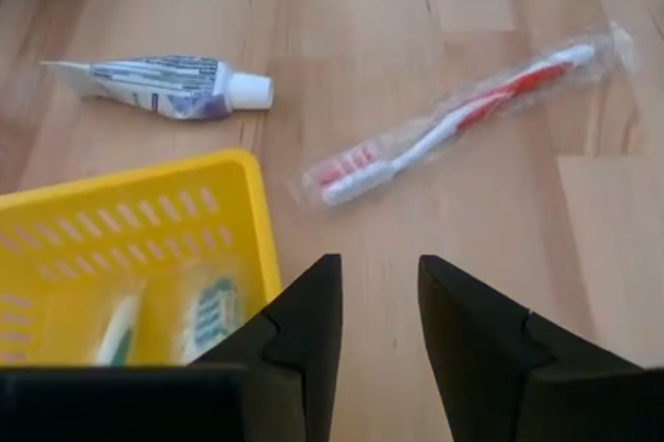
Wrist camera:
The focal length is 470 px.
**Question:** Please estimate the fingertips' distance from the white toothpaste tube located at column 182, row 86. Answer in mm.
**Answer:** About 152 mm

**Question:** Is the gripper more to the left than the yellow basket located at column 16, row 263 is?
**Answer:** No

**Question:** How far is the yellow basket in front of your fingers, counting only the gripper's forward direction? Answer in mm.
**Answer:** About 51 mm

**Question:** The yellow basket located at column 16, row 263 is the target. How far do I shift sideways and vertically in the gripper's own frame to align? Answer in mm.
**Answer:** 127 mm left, 23 mm down

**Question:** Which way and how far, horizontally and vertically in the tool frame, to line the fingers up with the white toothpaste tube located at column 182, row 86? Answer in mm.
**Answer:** 84 mm left, 31 mm up

